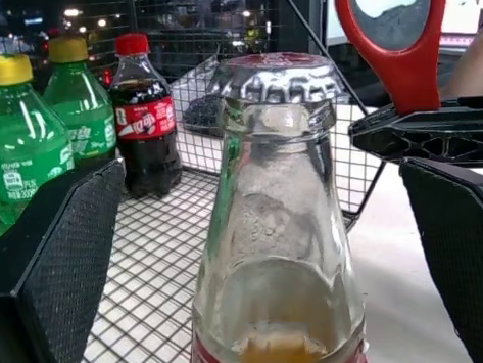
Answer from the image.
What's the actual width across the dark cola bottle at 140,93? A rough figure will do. It measures about 6 cm.
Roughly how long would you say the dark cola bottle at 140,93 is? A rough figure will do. I make the dark cola bottle at 140,93 about 15 cm.
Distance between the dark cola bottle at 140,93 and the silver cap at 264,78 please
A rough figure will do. They're about 29 cm apart.
